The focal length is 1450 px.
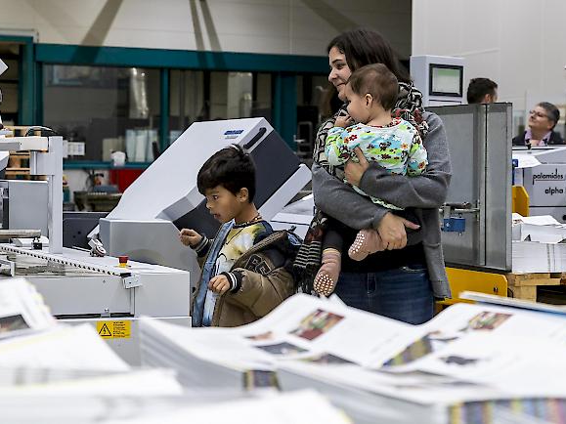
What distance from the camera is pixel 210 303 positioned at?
409cm

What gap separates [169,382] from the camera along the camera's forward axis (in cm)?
116

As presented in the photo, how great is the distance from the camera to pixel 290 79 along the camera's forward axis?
740 inches

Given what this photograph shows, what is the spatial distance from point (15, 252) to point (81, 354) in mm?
2890

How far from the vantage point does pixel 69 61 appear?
16.9 meters

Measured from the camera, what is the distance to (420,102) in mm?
3665

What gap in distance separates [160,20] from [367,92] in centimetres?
1459

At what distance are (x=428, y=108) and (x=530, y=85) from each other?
23.8ft

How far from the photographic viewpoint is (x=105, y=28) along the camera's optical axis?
56.8ft

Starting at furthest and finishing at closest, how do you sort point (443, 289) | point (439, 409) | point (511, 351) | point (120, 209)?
point (120, 209) → point (443, 289) → point (511, 351) → point (439, 409)

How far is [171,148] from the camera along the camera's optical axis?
610 cm

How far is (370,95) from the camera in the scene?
344 centimetres

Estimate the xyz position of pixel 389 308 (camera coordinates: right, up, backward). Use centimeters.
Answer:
(25, -22, -335)

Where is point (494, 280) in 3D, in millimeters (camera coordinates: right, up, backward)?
(804, -263, -5527)

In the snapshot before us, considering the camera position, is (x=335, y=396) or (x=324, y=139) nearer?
(x=335, y=396)

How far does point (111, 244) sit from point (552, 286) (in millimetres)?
1936

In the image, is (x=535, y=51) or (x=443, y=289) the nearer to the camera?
(x=443, y=289)

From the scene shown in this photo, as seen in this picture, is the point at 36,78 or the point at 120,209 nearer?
the point at 120,209

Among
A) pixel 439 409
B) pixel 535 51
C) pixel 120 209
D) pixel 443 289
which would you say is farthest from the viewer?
pixel 535 51

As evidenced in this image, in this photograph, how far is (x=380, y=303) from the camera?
3.35 metres

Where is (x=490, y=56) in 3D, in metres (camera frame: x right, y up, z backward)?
(2.01, 1.51, -14.05)

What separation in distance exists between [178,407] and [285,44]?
1774cm

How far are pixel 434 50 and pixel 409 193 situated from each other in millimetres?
11875
